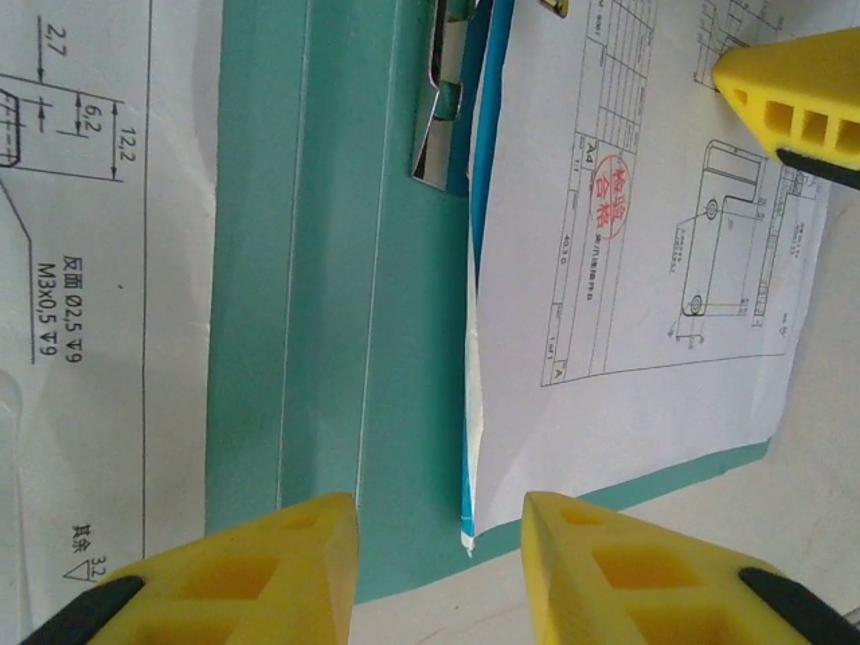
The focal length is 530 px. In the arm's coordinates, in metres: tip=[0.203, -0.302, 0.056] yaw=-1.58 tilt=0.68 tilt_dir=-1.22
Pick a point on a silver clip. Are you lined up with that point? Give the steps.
Silver clip: pixel (444, 121)
Going straight down, the gripper lands at: (341, 444)
Offset right in the image ≈ 0.029 m
Offset up in the image ≈ 0.072 m
Image right, in the arm's axes = (cos(yaw), sin(yaw)) = (cos(-1.58), sin(-1.58)) = (-0.009, -1.000)
Image up, in the arm's axes = (-sin(yaw), cos(yaw)) = (1.000, -0.009)
Move = offset right * image right + offset up * image up = 0.029 * (-0.009, -1.000) + 0.072 * (1.000, -0.009) = (0.072, -0.030) m
New position = tip + move = (0.203, -0.302) + (0.072, -0.030) = (0.275, -0.332) m
Length of the move = sqrt(0.072^2 + (-0.030)^2) = 0.078 m
Lined up (within 0.02 m)? 0.078 >= 0.02, so no
